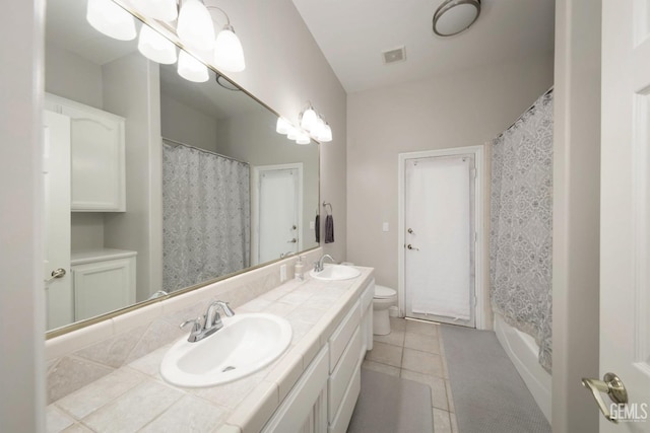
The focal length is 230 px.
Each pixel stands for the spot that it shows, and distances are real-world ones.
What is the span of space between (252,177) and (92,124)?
738 mm

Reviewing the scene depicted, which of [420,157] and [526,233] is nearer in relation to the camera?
[526,233]

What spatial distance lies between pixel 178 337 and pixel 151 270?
0.27 metres

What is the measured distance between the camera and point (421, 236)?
2.67m

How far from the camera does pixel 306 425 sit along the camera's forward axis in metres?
0.83

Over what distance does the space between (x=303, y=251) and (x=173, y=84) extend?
1.30m

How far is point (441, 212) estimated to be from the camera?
2.59 m

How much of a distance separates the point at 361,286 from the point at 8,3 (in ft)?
5.14

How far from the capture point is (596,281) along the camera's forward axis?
0.93 metres

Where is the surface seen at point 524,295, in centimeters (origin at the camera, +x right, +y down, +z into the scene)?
(144, 57, 167)

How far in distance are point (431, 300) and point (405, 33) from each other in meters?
2.69

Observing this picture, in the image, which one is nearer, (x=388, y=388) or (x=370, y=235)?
(x=388, y=388)

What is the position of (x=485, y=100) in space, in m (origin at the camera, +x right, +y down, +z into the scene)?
(1.68, -1.21, 2.41)

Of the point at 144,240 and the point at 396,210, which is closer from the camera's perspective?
the point at 144,240

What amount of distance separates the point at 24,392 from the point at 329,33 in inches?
102

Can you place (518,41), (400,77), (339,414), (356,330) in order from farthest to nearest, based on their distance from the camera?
(400,77)
(518,41)
(356,330)
(339,414)

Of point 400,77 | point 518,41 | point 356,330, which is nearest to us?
point 356,330

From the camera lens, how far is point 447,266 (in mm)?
2586

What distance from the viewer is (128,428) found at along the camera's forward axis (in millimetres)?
513

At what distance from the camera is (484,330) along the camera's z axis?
7.91 feet

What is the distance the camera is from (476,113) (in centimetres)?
245

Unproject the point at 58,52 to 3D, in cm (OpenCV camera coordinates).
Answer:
(-73, -45, 63)

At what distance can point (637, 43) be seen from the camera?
1.70ft
